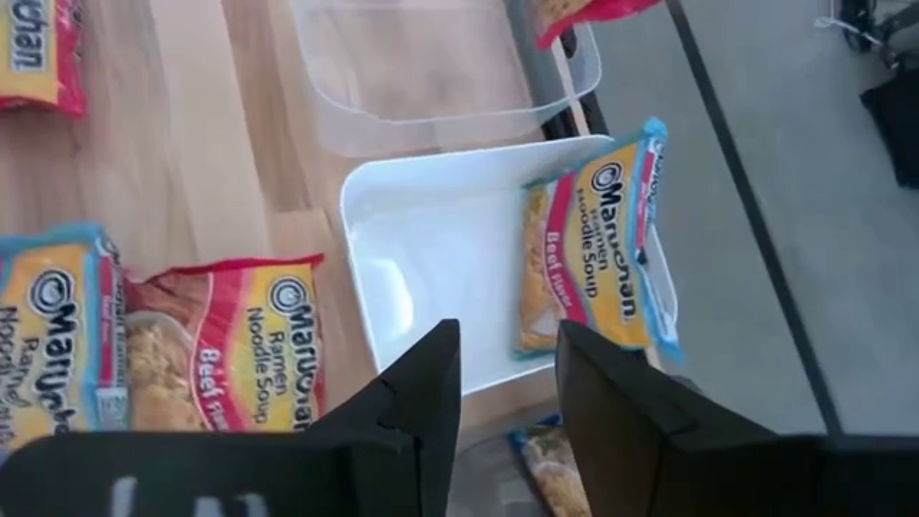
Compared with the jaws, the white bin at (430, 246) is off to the left.
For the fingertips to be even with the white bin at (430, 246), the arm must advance 9 inches.
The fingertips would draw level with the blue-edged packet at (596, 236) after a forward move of 7 inches.
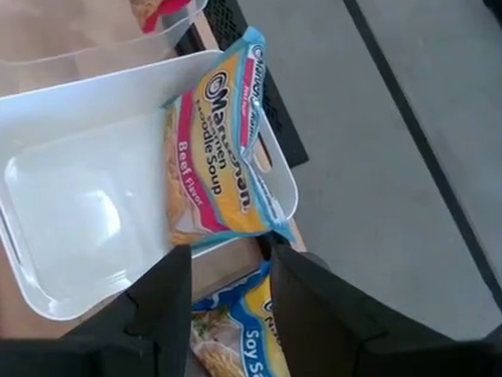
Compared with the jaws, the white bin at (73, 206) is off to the left.
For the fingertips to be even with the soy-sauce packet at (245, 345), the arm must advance 5 inches.
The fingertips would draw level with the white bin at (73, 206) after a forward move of 7 inches.
